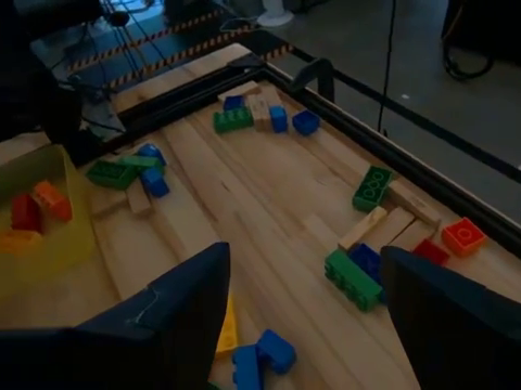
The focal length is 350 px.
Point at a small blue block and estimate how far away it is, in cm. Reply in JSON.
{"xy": [276, 351], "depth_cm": 32.1}
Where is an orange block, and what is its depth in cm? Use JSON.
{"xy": [464, 237], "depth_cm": 38.5}
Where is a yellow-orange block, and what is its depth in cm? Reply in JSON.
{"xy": [227, 342], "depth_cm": 34.2}
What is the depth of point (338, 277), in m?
0.371
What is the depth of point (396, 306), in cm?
9.5
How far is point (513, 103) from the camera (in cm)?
186.7
